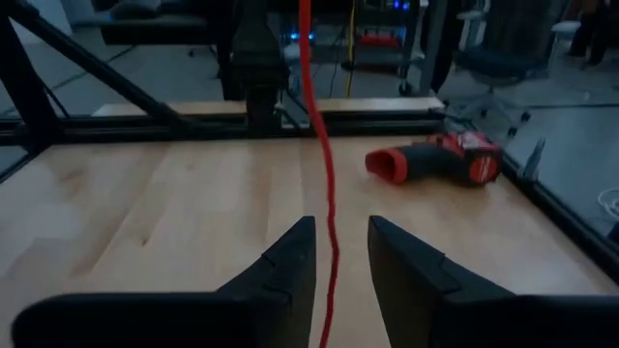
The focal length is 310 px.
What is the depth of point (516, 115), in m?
2.648
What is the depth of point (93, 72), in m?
0.472
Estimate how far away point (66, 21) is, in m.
4.270
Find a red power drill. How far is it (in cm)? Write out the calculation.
Location: (440, 159)
Edges: (365, 158), (501, 158)
Apparent size = 501 − 365 = 136 px
Actual size ≈ 17.7 cm
Distance = focal length × actual size / apparent size = 310 × 17.7 / 136 = 40.3 cm
